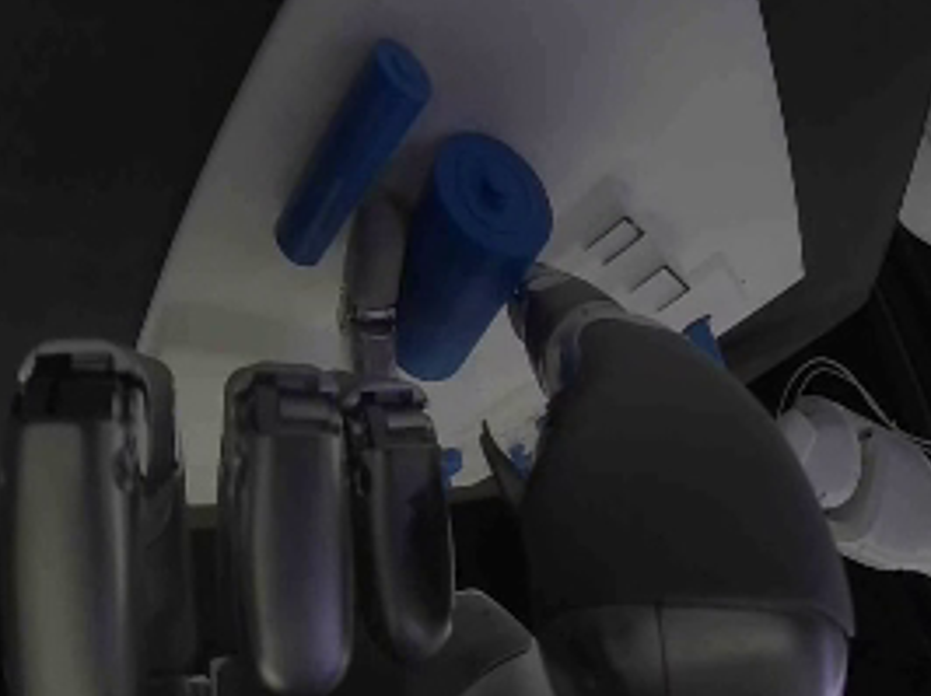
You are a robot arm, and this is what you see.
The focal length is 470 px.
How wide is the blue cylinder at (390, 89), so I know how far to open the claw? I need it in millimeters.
15 millimetres
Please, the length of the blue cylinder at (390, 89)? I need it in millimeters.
52 millimetres
